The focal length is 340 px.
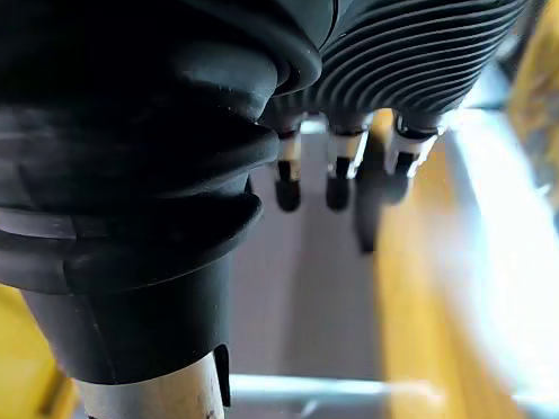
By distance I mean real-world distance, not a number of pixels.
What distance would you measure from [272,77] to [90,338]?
6.1 centimetres

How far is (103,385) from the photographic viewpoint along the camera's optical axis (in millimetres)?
71

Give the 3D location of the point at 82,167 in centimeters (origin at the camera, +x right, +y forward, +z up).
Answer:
(-3.0, 5.4, 0.6)

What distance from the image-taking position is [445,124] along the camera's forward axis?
0.128 m

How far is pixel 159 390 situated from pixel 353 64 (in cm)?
8.9

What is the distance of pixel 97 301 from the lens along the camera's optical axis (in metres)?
0.063

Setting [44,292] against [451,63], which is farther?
[451,63]

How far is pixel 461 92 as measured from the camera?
103 millimetres

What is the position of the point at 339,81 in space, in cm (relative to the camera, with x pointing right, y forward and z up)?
(1.5, 8.9, 3.2)

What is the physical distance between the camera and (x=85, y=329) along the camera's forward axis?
0.215 feet

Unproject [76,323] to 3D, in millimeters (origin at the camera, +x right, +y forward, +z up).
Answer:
(-39, 65, -22)

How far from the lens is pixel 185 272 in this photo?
0.206ft

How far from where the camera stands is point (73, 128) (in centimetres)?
5.2

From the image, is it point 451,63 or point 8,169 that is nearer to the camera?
point 8,169

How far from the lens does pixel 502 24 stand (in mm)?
78

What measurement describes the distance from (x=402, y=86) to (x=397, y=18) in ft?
0.072

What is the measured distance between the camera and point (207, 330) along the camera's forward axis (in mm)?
77

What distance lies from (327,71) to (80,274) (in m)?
0.069

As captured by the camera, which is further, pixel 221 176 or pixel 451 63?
pixel 451 63

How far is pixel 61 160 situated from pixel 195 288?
0.107ft

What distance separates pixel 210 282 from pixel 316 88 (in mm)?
56
